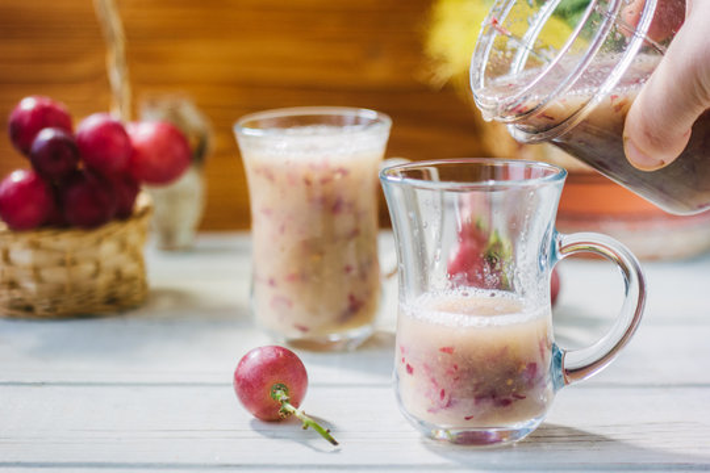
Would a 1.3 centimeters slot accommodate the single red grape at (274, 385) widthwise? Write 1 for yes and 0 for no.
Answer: 0
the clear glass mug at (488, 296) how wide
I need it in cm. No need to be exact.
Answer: 10 centimeters
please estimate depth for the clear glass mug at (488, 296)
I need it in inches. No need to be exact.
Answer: 16 inches
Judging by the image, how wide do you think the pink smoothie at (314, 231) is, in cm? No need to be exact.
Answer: 5 centimeters
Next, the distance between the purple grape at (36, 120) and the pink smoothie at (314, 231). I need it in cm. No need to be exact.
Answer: 16 centimeters
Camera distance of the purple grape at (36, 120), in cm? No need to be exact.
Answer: 56 centimeters
